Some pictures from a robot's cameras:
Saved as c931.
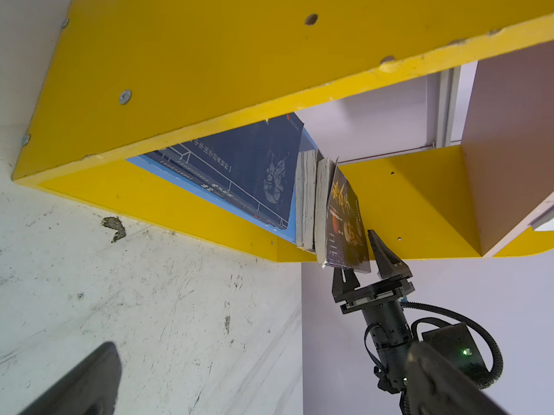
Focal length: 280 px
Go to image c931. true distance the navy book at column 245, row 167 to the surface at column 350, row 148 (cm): 60.6
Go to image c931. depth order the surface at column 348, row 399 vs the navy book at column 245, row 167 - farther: surface at column 348, row 399
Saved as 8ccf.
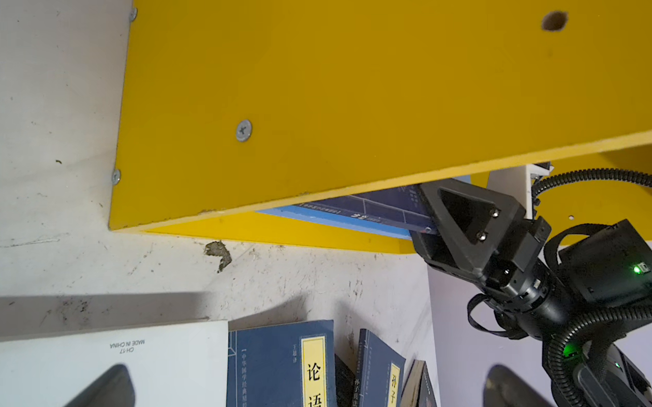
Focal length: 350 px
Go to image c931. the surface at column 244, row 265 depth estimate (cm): 55.3
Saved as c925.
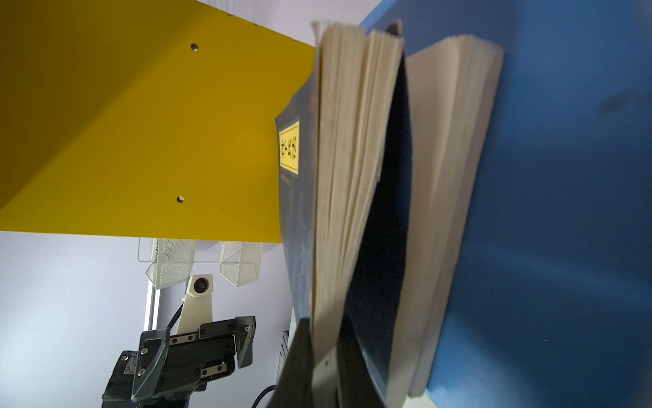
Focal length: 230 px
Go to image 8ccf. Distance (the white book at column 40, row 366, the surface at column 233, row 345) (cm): 15.3
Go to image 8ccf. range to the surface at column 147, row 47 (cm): 24.8
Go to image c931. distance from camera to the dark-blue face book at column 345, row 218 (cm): 45.3
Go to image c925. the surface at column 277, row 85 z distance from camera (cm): 22.8
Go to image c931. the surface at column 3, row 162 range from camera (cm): 23.2
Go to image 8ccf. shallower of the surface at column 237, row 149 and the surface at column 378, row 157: surface at column 378, row 157
